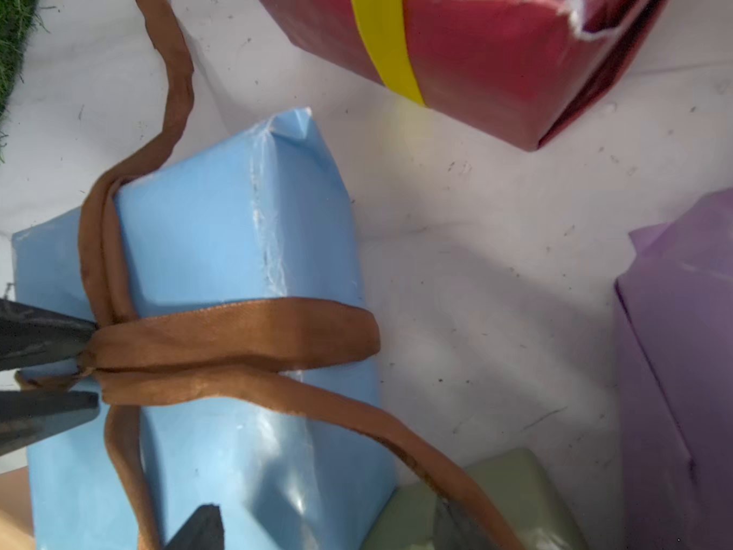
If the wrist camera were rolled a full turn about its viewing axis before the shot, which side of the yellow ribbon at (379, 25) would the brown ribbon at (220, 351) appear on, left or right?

Left.

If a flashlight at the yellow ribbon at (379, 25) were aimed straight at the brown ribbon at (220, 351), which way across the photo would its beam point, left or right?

Left.

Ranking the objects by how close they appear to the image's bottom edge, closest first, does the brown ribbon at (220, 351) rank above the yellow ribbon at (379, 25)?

Yes.

